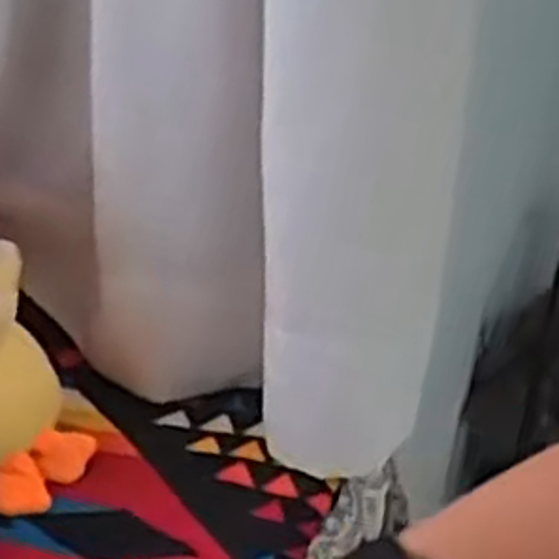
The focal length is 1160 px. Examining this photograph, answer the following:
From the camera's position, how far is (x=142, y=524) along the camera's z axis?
75.5 centimetres

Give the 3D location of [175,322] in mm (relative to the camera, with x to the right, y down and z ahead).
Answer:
(-73, 31, 818)

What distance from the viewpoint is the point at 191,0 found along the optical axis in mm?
743

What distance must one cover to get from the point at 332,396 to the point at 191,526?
126 millimetres

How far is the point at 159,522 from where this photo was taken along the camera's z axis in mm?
756

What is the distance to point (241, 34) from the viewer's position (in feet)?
2.510

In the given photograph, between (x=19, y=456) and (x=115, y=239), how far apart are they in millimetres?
159

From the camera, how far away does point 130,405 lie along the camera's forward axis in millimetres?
858

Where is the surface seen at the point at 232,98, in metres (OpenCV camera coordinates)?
(-0.032, -0.118, 0.783)

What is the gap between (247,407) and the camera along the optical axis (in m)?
0.846

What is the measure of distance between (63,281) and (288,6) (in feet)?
1.199

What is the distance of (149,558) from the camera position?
0.727 metres

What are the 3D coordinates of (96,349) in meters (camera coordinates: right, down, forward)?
(-0.136, 0.052, 0.856)

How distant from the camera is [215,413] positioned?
0.855 metres

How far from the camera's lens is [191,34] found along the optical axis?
2.470 feet
